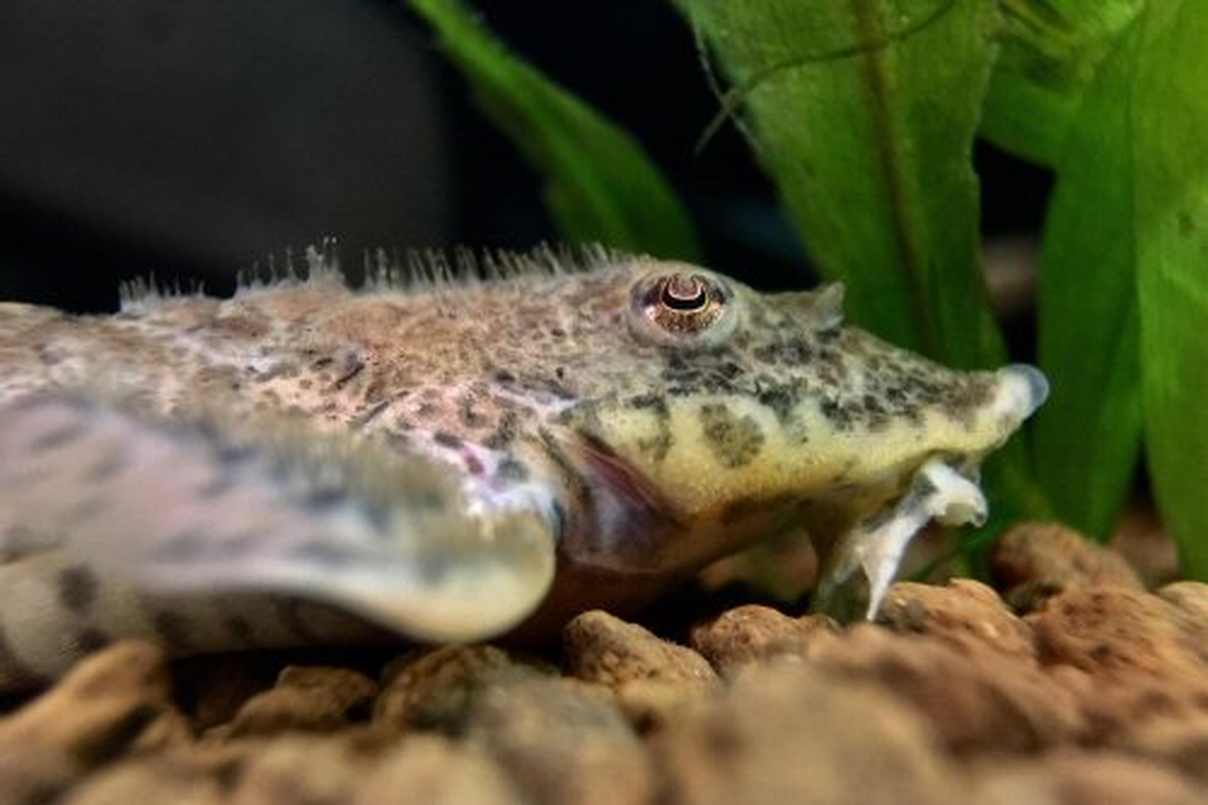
How far do you reckon the broad green leaf at (1093,313) is from the tan gravel stone at (960,690) (cm)? Return JSON.
Answer: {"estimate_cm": 3.7}
How far do you reckon the spot at (187,487) is from the spot at (919,446) (cm)? Return JSON.
Answer: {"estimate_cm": 2.6}
How far do you reckon the spot at (660,477) is from the spot at (68,407) (cm)? Return JSON.
Answer: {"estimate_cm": 1.9}
How far off is the tan gravel stone at (960,690) from whoever took this picture (cm)? Return JSON.
Answer: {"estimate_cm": 5.0}
Depth-wise, the spot at (660,477) or the broad green leaf at (1093,313): which comes first? Return JSON.
Answer: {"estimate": "spot at (660,477)"}
